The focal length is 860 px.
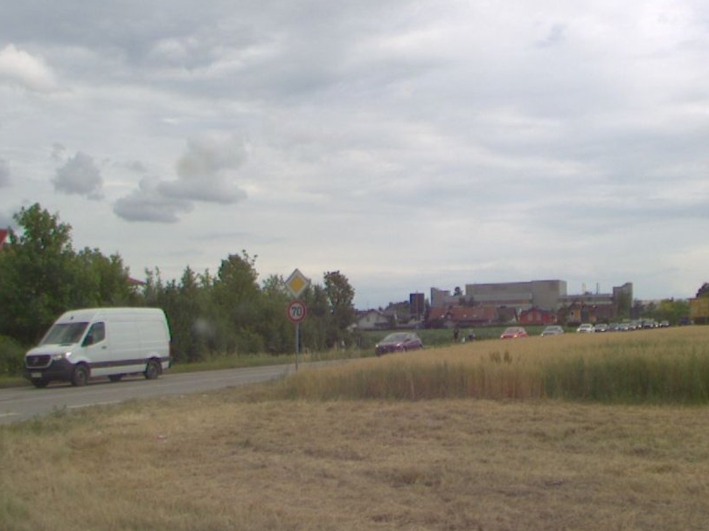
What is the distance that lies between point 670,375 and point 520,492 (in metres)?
10.1

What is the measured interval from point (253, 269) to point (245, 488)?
2027 inches

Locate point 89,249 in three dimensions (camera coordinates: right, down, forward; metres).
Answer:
(-16.72, -0.93, 55.81)

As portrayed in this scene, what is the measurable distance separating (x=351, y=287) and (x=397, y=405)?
188ft

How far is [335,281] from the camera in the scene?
7426cm

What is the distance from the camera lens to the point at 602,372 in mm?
17414

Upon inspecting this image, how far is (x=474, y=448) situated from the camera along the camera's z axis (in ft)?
36.2

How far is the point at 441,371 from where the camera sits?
59.8 feet

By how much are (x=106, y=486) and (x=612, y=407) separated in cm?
992

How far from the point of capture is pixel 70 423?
14.5m

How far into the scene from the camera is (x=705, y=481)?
28.5 ft

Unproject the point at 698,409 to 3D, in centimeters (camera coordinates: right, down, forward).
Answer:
(623, 250, 1506)

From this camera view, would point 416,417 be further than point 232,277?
No

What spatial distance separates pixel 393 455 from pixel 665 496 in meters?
3.74

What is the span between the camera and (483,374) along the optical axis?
18.1 meters

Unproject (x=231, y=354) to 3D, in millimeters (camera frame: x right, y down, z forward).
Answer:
(-6593, 4646, 46511)

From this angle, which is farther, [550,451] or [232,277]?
[232,277]

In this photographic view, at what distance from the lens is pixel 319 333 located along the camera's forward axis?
6628cm

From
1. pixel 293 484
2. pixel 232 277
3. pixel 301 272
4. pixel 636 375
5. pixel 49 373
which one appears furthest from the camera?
pixel 232 277

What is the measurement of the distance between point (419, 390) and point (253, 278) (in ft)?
139

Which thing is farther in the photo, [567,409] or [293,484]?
[567,409]

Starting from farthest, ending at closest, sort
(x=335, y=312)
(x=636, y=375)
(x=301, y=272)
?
(x=335, y=312), (x=301, y=272), (x=636, y=375)

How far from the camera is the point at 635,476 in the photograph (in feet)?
30.0
